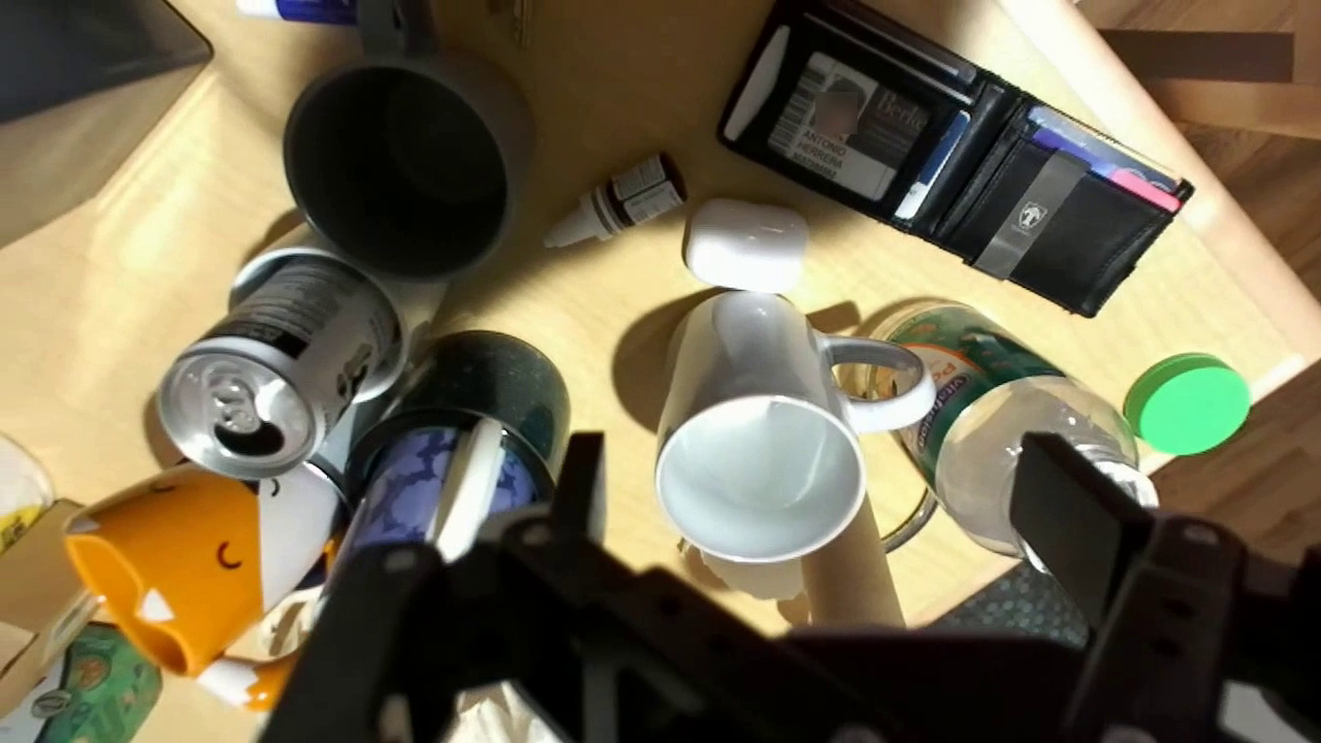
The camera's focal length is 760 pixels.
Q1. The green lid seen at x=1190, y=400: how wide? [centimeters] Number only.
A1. 6.2

